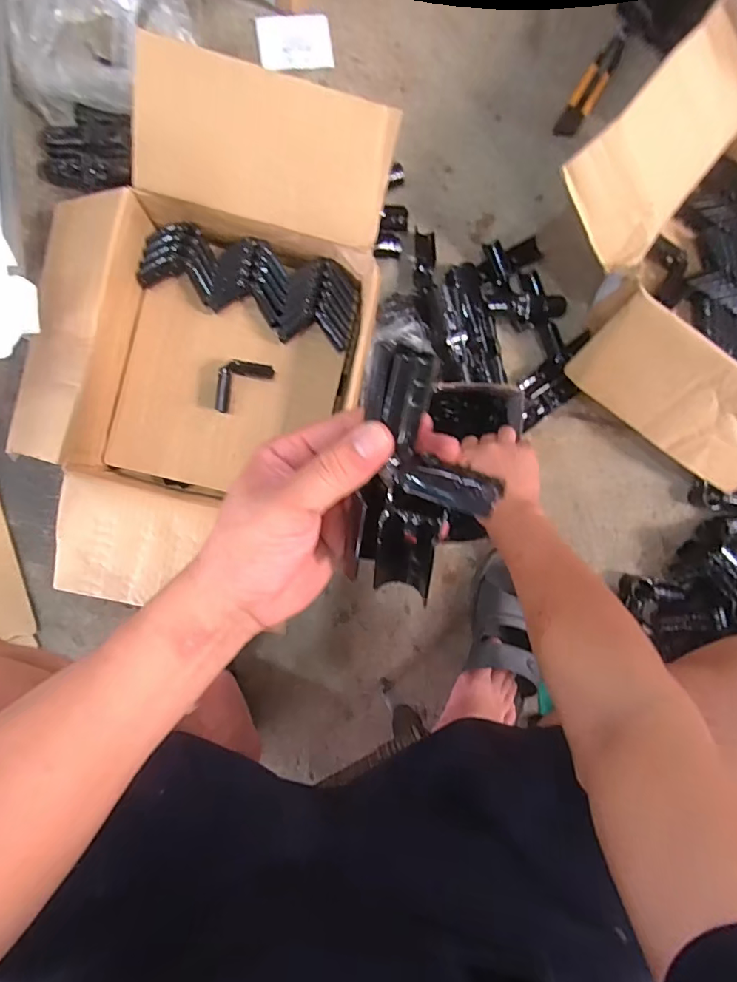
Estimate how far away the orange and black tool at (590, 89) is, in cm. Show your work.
Opposite edges: (624, 30), (561, 137)
Actual size across the line of sight ≈ 17.6 cm
Size in the image = √((624 - 561)² + (137 - 30)²) = 124 px
Focal length ≈ 500 px
Depth = focal length · actual size / size in the image = 500 · 17.6 / 124 = 71.0 cm
